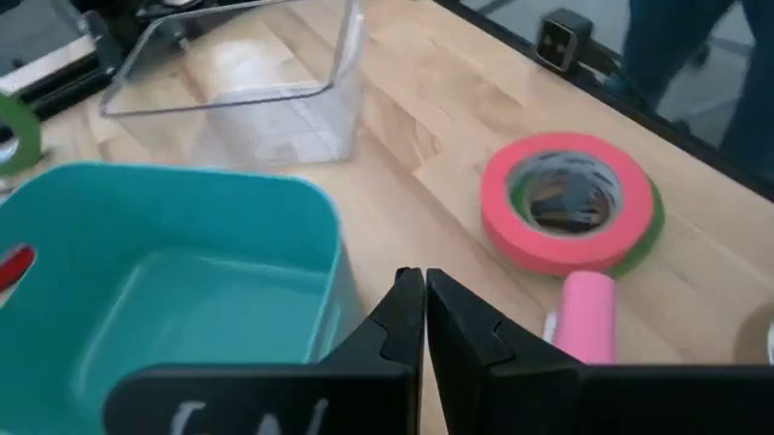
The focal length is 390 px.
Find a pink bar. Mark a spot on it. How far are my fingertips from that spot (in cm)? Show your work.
Where the fingertips would meet: at (426, 289), depth: about 11.0 cm
Pink bar: at (584, 337), depth: about 20.6 cm
Forward = object depth - fingertip depth = 20.6 - 11.0 = 9.6 cm
Right of the fingertips: about 9.3 cm
Down from the fingertips: about 4.3 cm
Total distance = sqrt(forward^2 + right^2 + down^2) = sqrt(9.6^2 + 9.3^2 + 4.3^2) = 14.0 cm
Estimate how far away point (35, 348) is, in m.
0.309
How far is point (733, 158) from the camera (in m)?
0.331
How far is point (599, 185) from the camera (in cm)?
28.8
